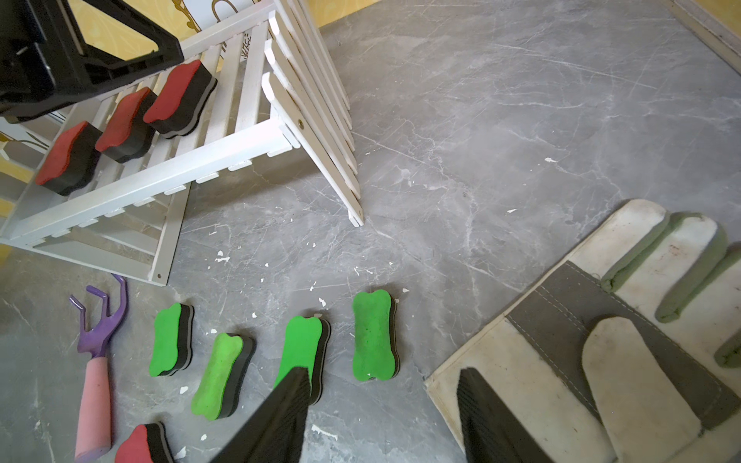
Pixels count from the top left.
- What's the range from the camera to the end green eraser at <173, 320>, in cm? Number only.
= 30.2
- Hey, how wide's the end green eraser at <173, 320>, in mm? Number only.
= 40
